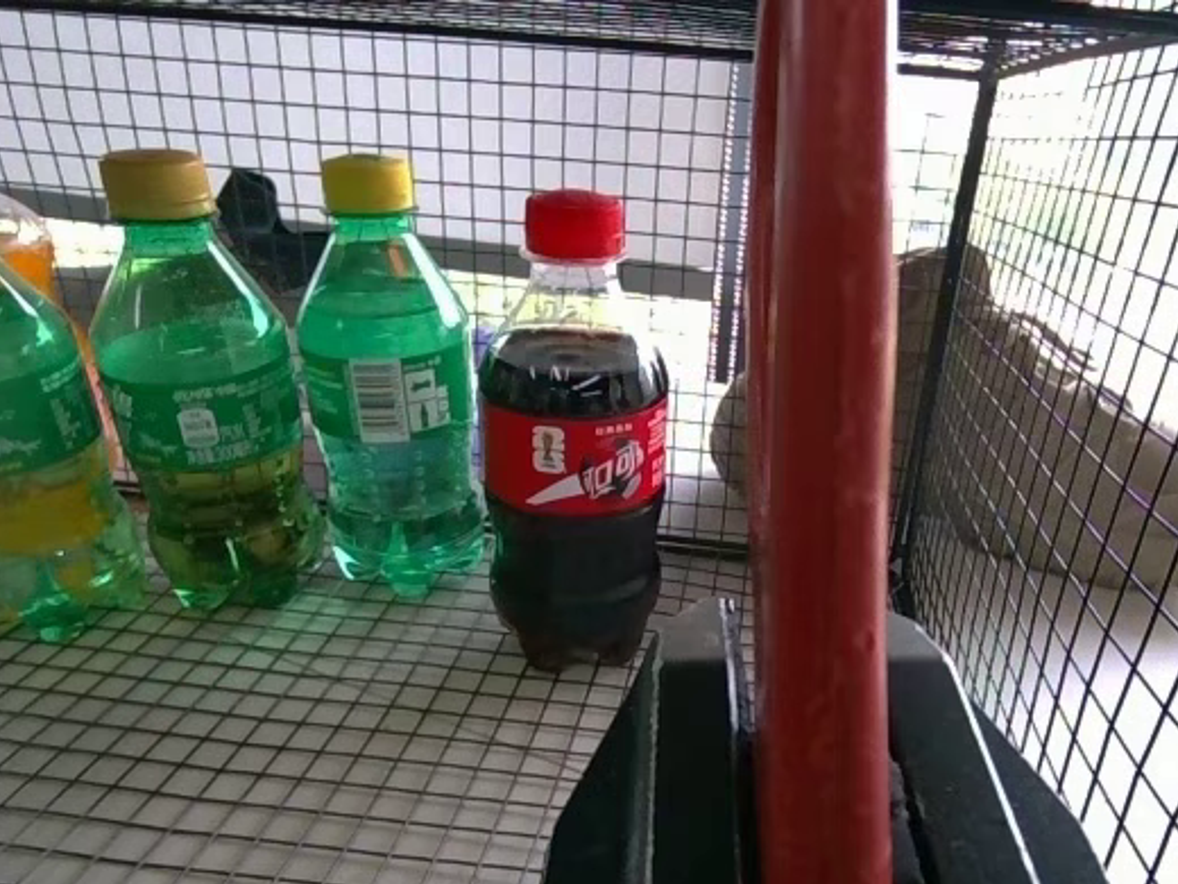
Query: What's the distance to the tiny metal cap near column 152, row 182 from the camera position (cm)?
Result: ~27.6 centimetres.
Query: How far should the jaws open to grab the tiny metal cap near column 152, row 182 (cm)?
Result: ~2.1 centimetres.
